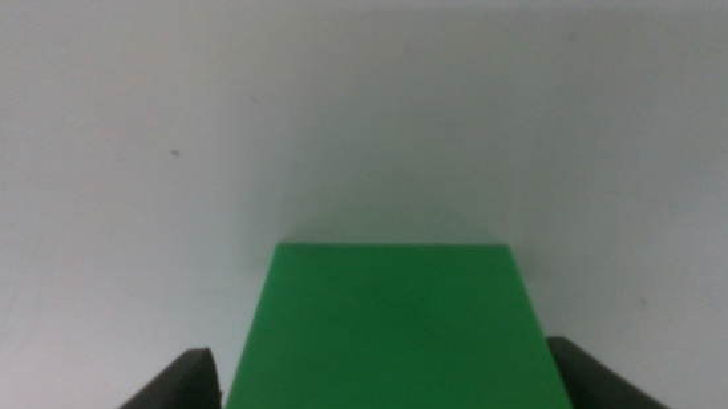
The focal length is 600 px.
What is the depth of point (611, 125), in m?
0.12
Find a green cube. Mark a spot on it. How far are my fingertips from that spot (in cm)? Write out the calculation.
Where the fingertips would meet: pixel (379, 395), depth ≈ 11.9 cm
Green cube: pixel (400, 385), depth ≈ 9.0 cm
Forward = object depth - fingertip depth = 9.0 - 11.9 = -2.9 cm
Right of the fingertips ≈ 0.2 cm
Down from the fingertips ≈ -0.9 cm
Straight-line distance = √(forward² + right² + down²) = √((-2.9)² + 0.2² + (-0.9)²) = 3.0 cm
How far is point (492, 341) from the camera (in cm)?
10.2
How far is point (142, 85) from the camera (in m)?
0.11
